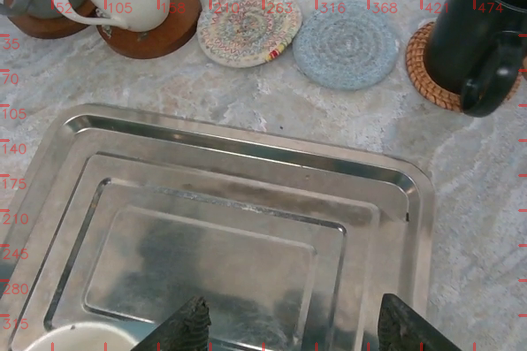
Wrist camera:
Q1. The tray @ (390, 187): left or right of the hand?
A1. right

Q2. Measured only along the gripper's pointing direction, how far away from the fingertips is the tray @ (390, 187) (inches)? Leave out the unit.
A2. 7.7

